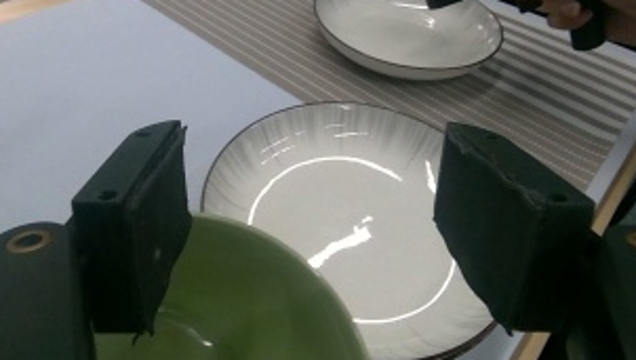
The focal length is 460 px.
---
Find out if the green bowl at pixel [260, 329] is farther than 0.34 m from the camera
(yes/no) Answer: No
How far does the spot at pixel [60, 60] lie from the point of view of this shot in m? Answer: ~0.387 m
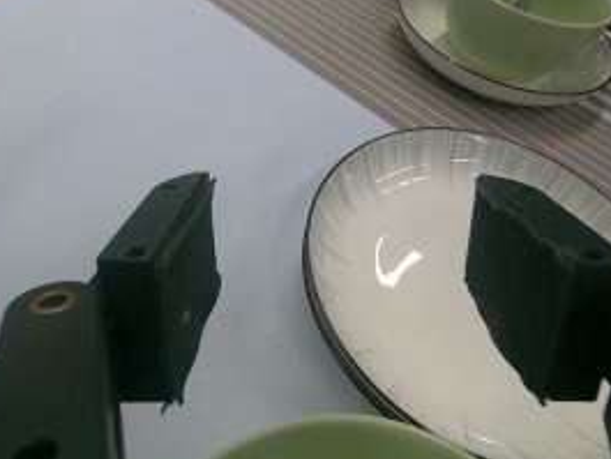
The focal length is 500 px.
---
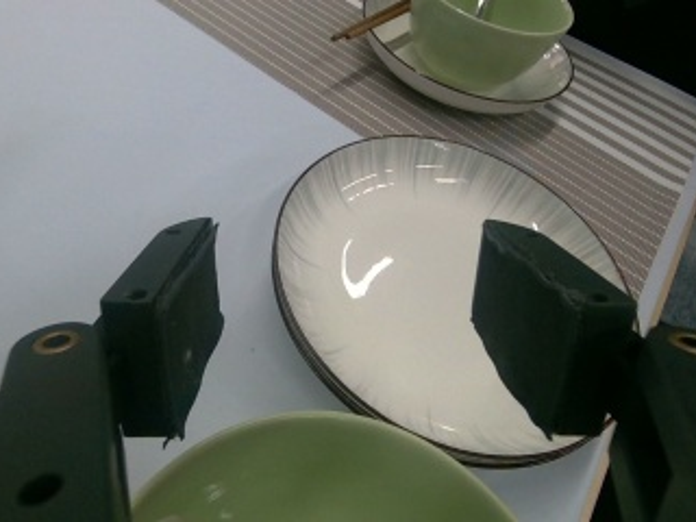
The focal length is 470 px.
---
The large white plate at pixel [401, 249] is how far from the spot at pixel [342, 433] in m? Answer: ~0.143 m
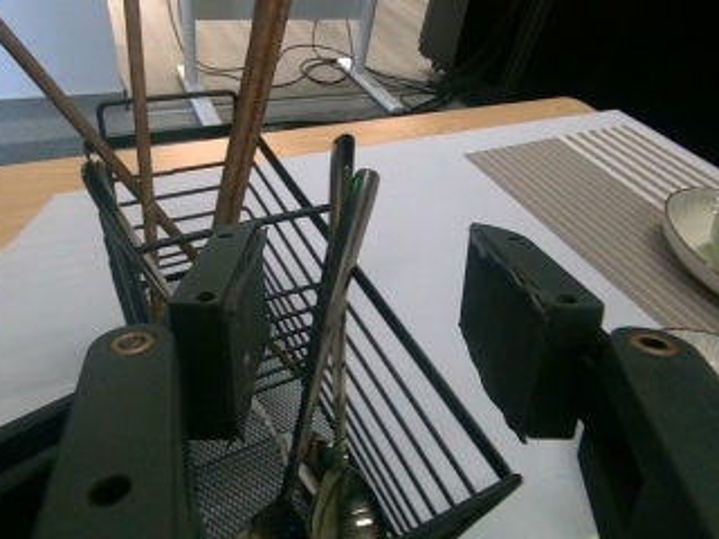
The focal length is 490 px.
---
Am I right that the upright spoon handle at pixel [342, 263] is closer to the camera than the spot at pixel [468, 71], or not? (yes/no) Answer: Yes
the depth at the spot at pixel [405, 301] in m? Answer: ~0.359 m
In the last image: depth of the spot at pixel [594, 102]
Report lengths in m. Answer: ~1.605 m
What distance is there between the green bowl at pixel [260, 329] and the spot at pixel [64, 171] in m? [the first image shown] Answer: ~0.218 m
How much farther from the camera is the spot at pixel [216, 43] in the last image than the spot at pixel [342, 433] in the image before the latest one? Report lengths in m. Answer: 2.095 m
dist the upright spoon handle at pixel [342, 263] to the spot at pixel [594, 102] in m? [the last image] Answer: ~1.704 m
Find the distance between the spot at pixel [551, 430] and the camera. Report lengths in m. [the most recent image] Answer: ~0.085 m
